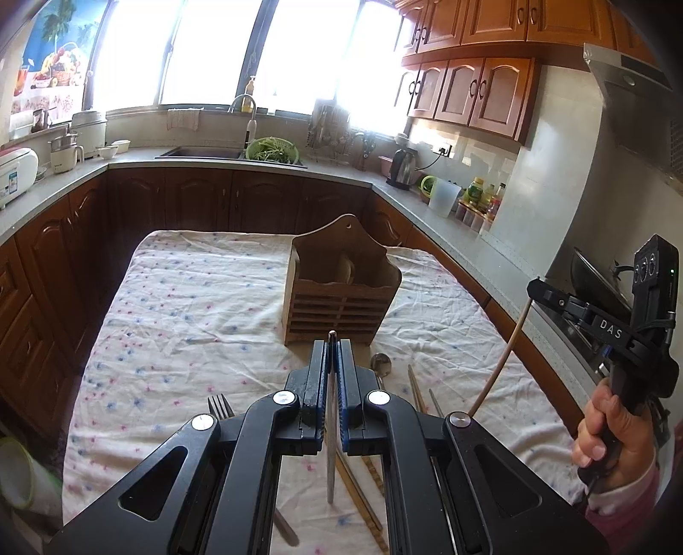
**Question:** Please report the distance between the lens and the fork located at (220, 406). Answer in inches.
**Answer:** Its depth is about 10.2 inches.

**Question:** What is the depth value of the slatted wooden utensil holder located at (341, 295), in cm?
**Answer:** I'd say 34.3 centimeters.

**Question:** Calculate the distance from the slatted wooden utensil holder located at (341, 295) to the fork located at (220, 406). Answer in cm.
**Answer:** approx 20.6 centimeters

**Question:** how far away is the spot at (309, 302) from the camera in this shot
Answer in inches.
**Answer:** 13.4 inches from the camera.

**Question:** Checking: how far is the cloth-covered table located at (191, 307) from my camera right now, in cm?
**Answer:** I'd estimate 38.7 centimeters.

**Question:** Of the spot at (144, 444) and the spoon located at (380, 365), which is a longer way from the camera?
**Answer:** The spoon located at (380, 365) is the farther one.

